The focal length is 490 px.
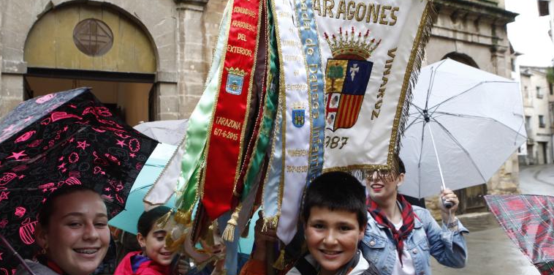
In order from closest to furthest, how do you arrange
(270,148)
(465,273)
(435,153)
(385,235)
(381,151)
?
(270,148)
(381,151)
(385,235)
(435,153)
(465,273)

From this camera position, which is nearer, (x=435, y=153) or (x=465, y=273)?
(x=435, y=153)

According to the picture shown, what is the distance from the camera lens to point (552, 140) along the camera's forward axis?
49.8 m

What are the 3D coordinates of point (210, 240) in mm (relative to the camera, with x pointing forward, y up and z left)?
(1584, -325, 209)

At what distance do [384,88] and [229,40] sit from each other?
0.80 meters

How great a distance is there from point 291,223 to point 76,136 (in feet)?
3.78

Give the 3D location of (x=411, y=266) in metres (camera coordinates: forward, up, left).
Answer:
(2.54, -0.66, -0.69)

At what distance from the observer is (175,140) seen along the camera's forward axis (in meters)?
5.65

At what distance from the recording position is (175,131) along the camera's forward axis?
19.9 feet

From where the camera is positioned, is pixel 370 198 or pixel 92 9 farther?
pixel 92 9

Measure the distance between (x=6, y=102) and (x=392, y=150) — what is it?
7.74 m

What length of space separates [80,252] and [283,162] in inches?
37.6

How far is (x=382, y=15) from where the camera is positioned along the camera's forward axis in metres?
1.98

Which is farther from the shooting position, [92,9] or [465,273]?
[92,9]

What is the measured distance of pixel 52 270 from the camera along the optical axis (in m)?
1.86

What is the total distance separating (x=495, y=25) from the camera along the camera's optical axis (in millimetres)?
14694

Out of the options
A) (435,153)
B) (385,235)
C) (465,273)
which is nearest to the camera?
(385,235)

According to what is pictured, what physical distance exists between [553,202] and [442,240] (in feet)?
3.02

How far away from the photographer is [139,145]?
7.82ft

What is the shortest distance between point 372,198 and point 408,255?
14.2 inches

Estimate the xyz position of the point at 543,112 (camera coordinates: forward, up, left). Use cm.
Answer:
(4940, 249, -2711)

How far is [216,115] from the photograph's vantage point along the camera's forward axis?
1.49 metres

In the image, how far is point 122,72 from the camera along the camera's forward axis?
9191 mm
